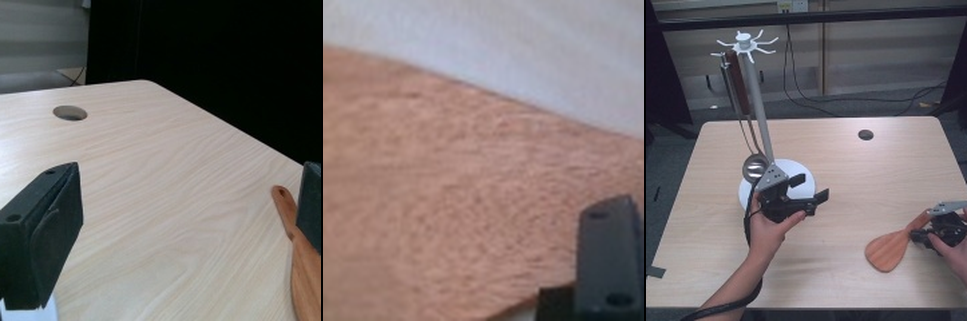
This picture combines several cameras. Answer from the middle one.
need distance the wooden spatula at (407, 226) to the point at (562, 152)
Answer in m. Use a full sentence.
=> The point at (562, 152) lies at a distance from the wooden spatula at (407, 226) of about 0.025 m.
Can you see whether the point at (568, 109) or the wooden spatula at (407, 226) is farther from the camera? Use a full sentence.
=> Of the point at (568, 109) and the wooden spatula at (407, 226), the one farther from the camera is the point at (568, 109).
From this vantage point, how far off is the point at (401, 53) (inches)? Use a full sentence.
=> Looking through the camera, the point at (401, 53) is about 5.7 in away.
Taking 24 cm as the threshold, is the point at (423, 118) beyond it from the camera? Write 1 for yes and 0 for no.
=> 0
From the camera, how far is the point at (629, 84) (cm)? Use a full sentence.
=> From the viewpoint of this photo, the point at (629, 84) is 12.7 cm away.
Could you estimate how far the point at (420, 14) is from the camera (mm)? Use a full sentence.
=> The depth of the point at (420, 14) is 148 mm.
